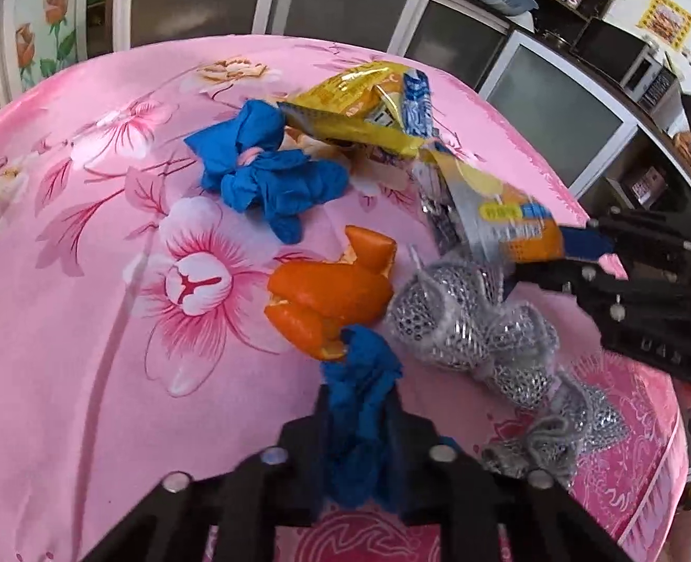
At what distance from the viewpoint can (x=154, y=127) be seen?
0.184 metres

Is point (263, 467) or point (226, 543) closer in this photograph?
point (226, 543)

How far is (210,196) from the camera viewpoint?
163 millimetres

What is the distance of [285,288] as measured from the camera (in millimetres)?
119

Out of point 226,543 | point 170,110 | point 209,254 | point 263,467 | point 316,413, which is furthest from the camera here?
point 170,110

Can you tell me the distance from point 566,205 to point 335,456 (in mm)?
365

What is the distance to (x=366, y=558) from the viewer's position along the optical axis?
8.5 centimetres

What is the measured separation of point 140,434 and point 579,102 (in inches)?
51.12

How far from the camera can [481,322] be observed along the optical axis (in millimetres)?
106

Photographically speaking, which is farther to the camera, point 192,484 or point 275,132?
point 275,132

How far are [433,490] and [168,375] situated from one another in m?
0.101

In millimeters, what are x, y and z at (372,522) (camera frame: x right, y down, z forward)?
(10, 89, 94)

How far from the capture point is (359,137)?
0.162 meters

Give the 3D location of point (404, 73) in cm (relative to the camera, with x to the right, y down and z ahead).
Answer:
(3.4, -12.6, 16.3)

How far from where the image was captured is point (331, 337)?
4.51 inches

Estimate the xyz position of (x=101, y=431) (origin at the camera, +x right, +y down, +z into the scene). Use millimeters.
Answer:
(-93, 53, 85)

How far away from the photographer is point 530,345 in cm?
11.1

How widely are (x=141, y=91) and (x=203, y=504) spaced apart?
1.033 feet

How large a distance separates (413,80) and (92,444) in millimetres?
238

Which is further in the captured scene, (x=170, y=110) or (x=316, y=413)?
(x=170, y=110)

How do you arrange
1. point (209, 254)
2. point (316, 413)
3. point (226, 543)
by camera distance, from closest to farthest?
point (226, 543), point (316, 413), point (209, 254)

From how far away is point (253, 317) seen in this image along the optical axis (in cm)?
13.1
